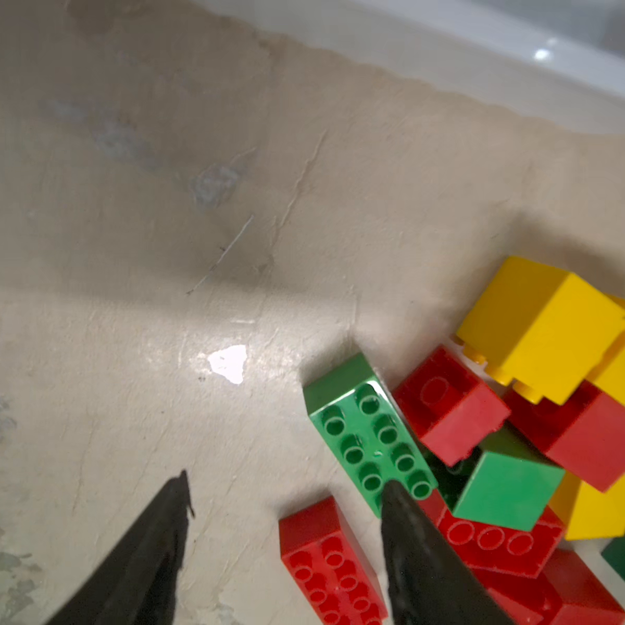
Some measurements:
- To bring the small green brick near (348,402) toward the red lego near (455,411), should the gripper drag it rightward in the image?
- yes
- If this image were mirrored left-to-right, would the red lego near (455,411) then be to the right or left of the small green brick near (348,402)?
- left
